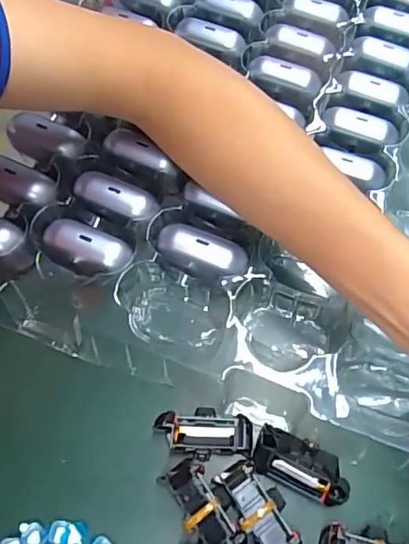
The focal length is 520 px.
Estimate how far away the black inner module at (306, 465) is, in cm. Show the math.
Endpoints: (254, 445), (350, 491)
Actual size ≈ 5.7 cm
Apparent size = √((350 − 254)² + (491 − 445)²) = 106 px
Depth = focal length × actual size / apparent size = 520 × 5.7 / 106 = 28.0 cm
